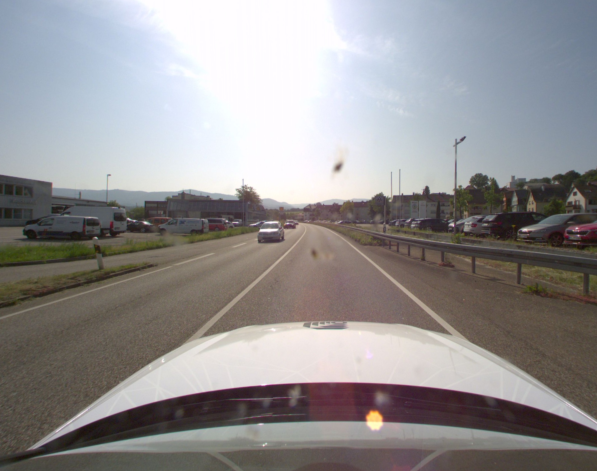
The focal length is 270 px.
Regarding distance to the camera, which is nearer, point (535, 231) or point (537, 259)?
point (537, 259)

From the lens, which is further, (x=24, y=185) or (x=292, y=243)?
(x=24, y=185)

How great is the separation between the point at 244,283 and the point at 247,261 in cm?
380

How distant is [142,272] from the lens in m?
9.18

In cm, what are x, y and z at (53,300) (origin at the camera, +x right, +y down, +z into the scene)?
(-501, 130, 611)

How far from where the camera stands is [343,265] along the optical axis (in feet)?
30.0

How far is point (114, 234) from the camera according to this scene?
2532cm

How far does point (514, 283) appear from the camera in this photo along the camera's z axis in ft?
20.5

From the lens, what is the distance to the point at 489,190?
68330 mm

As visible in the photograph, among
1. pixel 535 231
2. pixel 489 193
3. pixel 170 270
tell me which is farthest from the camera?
pixel 489 193

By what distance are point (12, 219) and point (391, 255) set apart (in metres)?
50.6

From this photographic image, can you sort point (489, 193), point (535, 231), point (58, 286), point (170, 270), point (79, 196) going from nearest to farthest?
point (58, 286), point (170, 270), point (535, 231), point (79, 196), point (489, 193)

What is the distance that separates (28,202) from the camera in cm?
4131

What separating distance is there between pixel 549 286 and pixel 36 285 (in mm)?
11779

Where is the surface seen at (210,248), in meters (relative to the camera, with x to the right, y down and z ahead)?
(-5.47, 0.74, 17.58)

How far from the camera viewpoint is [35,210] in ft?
139

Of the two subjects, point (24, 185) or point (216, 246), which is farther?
point (24, 185)

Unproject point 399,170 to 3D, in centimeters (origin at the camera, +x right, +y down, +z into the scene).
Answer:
(1353, -857, 3435)

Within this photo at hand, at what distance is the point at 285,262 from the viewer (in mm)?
10043

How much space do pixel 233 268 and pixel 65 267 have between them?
6.45m

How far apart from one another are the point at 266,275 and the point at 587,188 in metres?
97.6

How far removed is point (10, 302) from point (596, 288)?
12.1 meters

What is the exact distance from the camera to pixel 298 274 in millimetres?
7767
